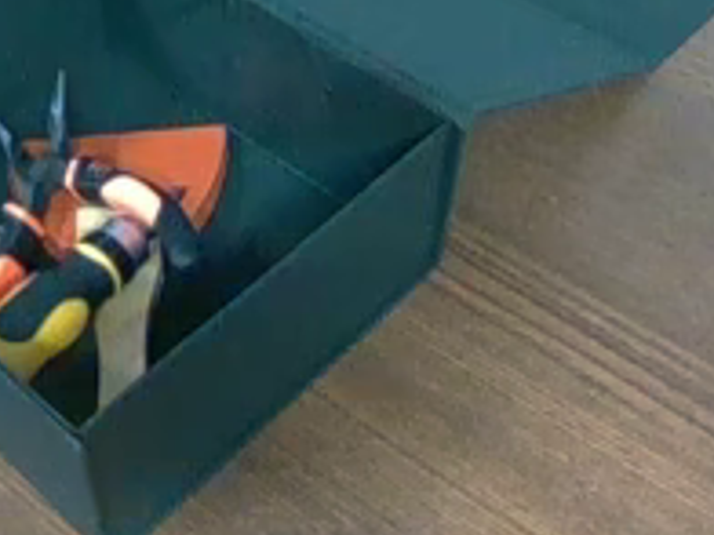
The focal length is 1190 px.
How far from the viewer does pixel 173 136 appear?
0.517m

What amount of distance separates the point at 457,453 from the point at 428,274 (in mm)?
80

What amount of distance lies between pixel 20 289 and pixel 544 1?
12.49 inches

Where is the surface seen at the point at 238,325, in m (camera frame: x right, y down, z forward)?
(-0.038, 0.018, 0.375)

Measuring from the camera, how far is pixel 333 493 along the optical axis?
16.82 inches

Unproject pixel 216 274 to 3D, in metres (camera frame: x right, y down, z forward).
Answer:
(-0.058, 0.003, 0.480)

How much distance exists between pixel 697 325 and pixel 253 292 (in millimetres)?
196

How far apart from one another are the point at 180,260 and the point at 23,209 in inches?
2.86

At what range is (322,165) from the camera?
501 millimetres

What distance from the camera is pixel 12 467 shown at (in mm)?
422

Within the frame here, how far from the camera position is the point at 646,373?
18.43 inches

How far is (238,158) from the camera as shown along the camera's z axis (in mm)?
520

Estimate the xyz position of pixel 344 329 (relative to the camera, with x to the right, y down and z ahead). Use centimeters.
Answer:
(-0.6, 2.3, 44.9)

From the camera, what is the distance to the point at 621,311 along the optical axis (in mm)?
486

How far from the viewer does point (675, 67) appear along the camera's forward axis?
22.74 inches

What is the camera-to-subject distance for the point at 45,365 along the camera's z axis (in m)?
0.418
